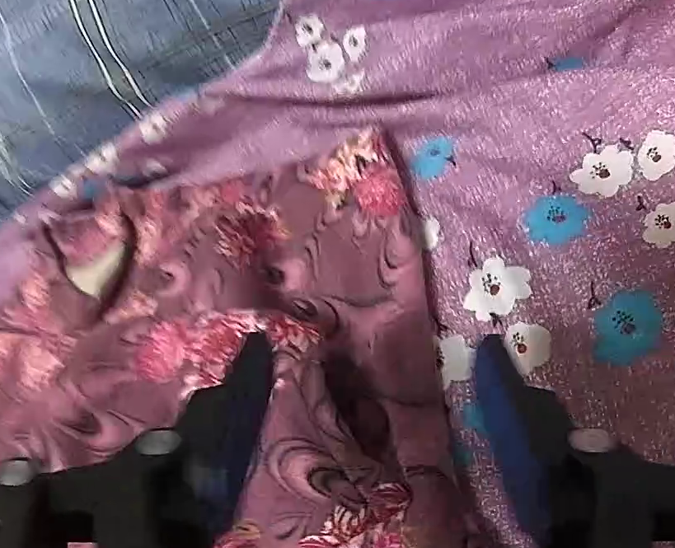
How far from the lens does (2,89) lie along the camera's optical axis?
0.32 m

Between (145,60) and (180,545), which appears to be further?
(145,60)

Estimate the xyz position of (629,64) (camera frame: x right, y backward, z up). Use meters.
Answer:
(0.122, -0.171, 0.084)

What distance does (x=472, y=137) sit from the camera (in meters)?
0.20

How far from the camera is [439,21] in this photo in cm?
20.9

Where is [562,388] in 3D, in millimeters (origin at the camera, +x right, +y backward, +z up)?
(67, -139, -36)

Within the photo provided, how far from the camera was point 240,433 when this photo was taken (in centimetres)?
9.4

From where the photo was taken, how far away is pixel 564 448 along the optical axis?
8.1 centimetres

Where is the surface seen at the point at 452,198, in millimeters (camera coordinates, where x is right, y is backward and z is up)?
(44, -188, 29)

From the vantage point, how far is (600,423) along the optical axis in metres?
0.13

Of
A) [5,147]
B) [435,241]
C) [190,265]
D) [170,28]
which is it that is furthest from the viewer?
[5,147]

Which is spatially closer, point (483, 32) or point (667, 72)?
point (667, 72)

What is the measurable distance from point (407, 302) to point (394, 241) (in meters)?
0.03

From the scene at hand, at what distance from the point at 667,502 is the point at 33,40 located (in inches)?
16.56

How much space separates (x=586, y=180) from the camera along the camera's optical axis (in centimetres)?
15.8

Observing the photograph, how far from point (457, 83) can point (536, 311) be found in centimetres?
10.7

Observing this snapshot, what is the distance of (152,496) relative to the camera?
71 millimetres

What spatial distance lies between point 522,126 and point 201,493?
177 millimetres

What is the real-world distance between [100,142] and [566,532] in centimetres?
37.9

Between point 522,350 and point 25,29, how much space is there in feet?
1.26

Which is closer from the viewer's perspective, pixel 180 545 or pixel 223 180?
pixel 180 545

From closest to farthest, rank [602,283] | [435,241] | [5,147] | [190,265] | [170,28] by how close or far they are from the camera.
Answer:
1. [602,283]
2. [435,241]
3. [190,265]
4. [170,28]
5. [5,147]

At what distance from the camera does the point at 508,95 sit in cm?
19.9
